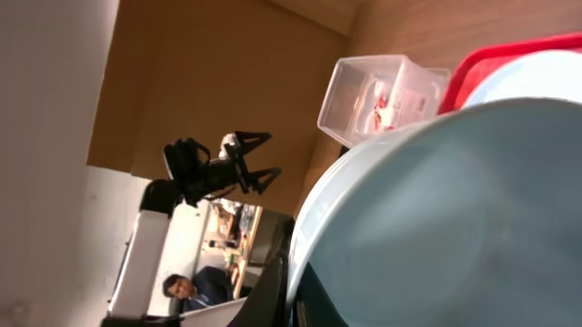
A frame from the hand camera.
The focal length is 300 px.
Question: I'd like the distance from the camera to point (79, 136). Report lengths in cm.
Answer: 229.0

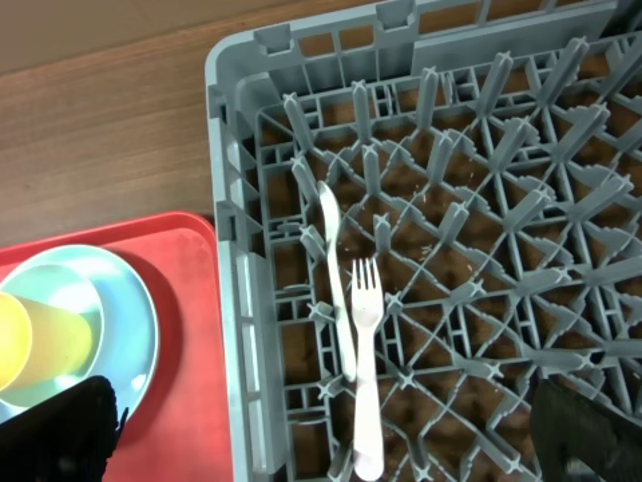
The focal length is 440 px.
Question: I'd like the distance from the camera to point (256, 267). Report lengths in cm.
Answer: 33.4

